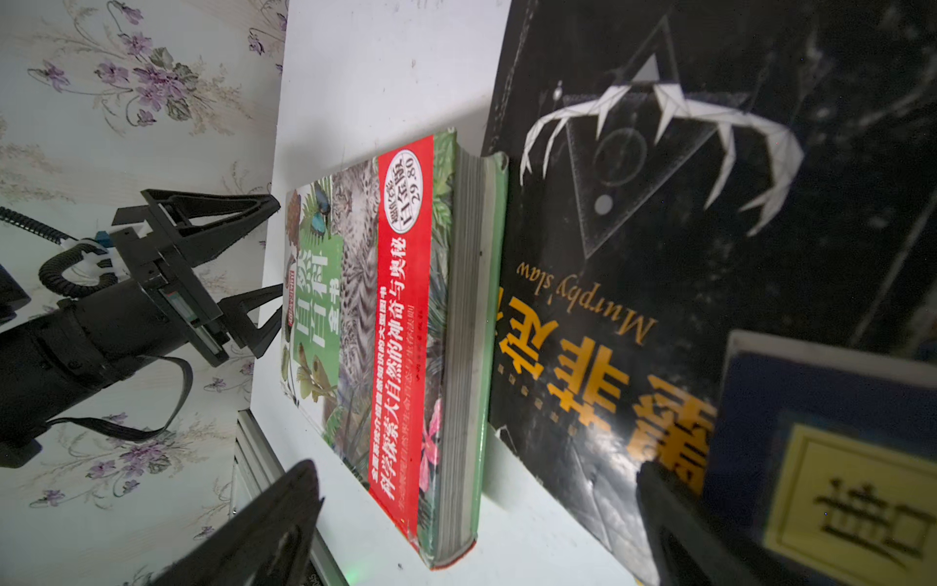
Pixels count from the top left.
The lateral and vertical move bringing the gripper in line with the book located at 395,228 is 0.040 m to the left and 0.039 m up.
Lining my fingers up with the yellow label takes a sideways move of 0.077 m to the right.
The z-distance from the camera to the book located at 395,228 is 0.170 m.
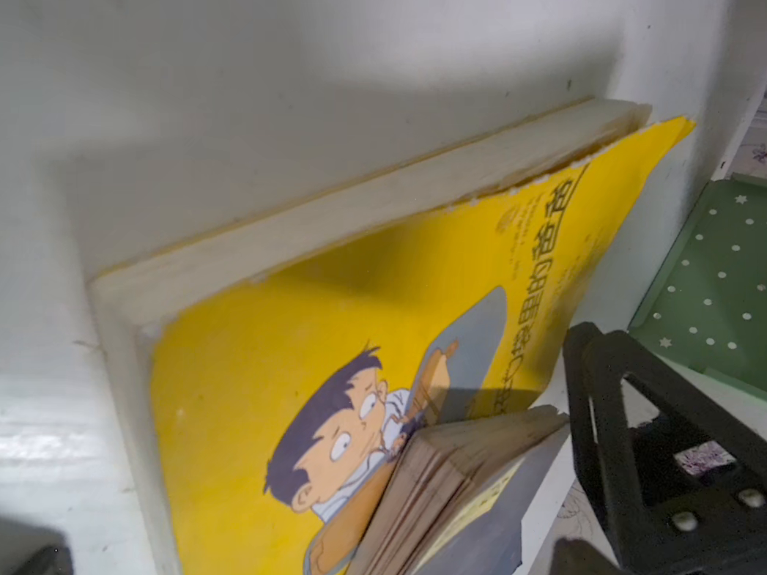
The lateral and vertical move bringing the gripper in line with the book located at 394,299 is 0.018 m to the right and 0.035 m up.
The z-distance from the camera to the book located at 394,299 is 0.114 m.
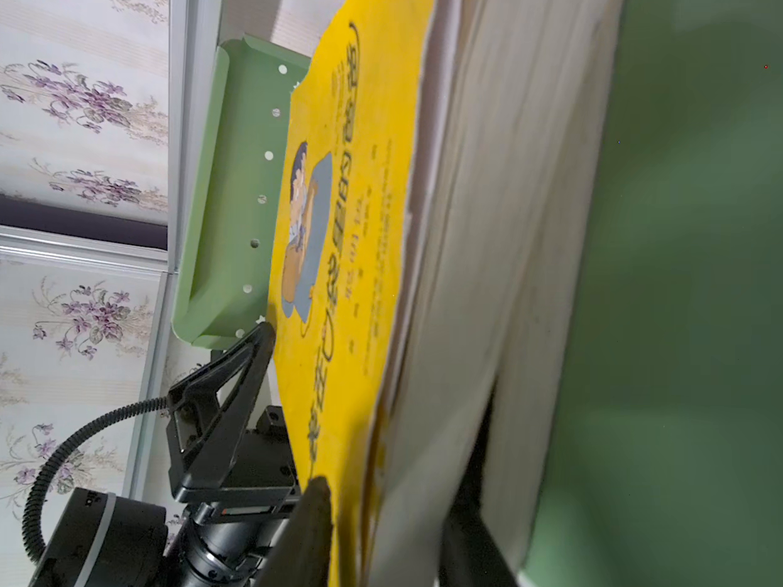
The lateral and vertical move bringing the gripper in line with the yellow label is 0.012 m to the left and 0.008 m up.
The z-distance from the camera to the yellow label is 0.109 m.
